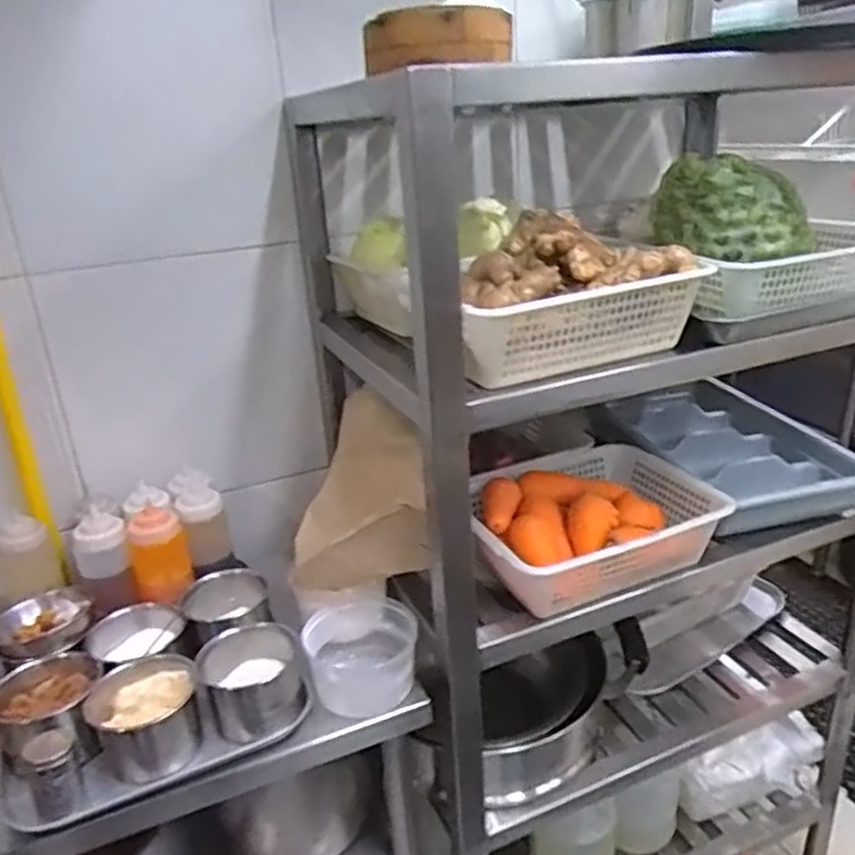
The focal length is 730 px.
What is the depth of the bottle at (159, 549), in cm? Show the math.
Endpoints: (151, 506), (170, 605)
True size ≈ 13.9 cm
Size in pixels = √((170 - 151)² + (605 - 506)²) = 101 px
Distance from the camera = focal length · true size / size in pixels = 730 · 13.9 / 101 = 100.5 cm
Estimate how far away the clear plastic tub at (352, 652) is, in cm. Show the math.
Endpoints: (361, 600), (360, 720)
True size ≈ 15.5 cm
Size in pixels = √((361 - 360)² + (720 - 600)²) = 120 px
Distance from the camera = focal length · true size / size in pixels = 730 · 15.5 / 120 = 94.3 cm
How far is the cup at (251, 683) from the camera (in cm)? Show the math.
Endpoints: (230, 629), (272, 734)
True size ≈ 14.1 cm
Size in pixels = √((272 - 230)² + (734 - 629)²) = 113 px
Distance from the camera = focal length · true size / size in pixels = 730 · 14.1 / 113 = 91.1 cm
